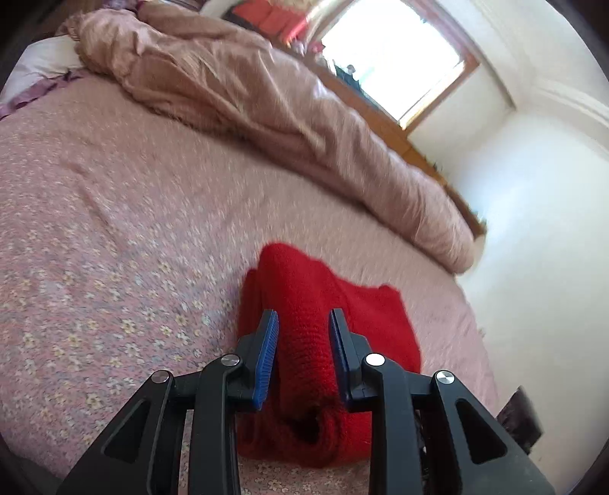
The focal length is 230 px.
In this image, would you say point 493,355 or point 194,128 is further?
point 493,355

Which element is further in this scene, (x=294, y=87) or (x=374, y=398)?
(x=294, y=87)

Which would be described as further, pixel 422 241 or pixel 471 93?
pixel 471 93

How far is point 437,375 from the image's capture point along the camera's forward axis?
0.067 metres

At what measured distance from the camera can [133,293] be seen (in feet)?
0.493

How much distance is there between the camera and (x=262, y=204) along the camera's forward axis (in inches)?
13.40

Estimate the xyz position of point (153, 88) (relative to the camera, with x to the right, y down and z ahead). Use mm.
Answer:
(-281, -311, 282)

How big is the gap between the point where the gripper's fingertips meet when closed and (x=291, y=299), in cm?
3.0

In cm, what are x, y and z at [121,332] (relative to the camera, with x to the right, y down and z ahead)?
(-13.5, 5.6, 12.7)

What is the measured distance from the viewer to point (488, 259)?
1637 mm

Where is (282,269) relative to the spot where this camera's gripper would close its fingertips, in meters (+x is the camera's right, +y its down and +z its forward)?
(-0.017, -0.025, 0.051)

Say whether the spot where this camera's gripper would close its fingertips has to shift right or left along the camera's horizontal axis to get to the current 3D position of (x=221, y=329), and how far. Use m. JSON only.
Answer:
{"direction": "left", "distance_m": 0.072}

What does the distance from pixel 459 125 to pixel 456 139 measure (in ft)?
0.621

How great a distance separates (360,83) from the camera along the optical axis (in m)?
2.049

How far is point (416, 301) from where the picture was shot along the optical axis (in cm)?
47.1

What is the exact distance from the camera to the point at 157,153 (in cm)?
26.2

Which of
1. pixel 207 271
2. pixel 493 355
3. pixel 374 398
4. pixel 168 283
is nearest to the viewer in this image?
pixel 374 398

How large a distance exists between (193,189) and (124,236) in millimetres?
121

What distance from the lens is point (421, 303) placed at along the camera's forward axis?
0.485 meters

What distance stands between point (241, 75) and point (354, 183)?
33.1 centimetres

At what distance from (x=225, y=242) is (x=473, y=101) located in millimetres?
3257

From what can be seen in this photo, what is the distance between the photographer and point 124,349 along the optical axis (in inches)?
4.78

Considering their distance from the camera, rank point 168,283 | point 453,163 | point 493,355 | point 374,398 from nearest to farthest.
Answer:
point 374,398 → point 168,283 → point 493,355 → point 453,163

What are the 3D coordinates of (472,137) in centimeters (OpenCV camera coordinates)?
(210.7, -149.4, 210.5)

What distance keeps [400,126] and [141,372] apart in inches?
116.90

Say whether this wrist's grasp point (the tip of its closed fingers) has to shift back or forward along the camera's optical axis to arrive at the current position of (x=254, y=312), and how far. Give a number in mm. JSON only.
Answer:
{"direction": "forward", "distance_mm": 67}

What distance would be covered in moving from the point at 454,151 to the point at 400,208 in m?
2.644
